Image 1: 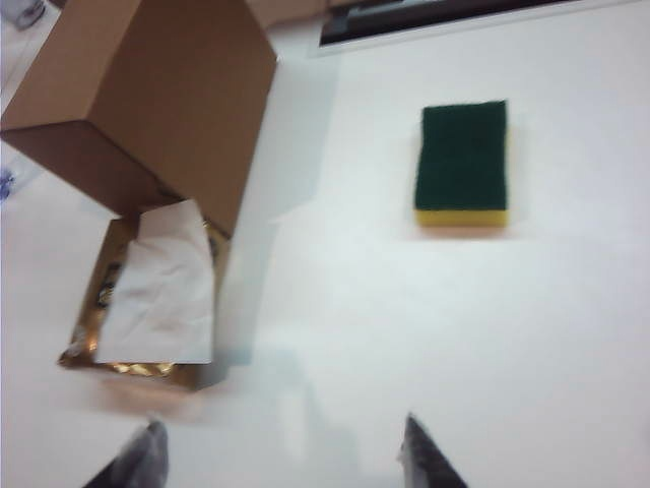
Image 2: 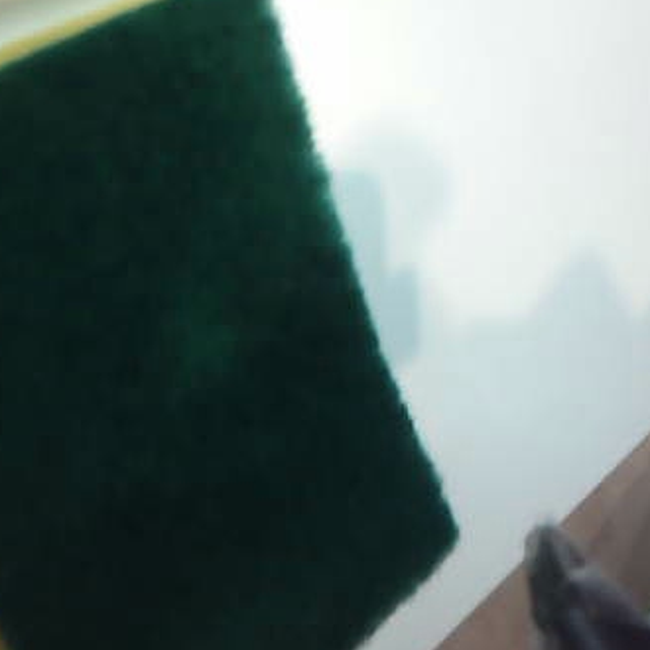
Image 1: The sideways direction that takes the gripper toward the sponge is right.
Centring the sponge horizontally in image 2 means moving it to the right.
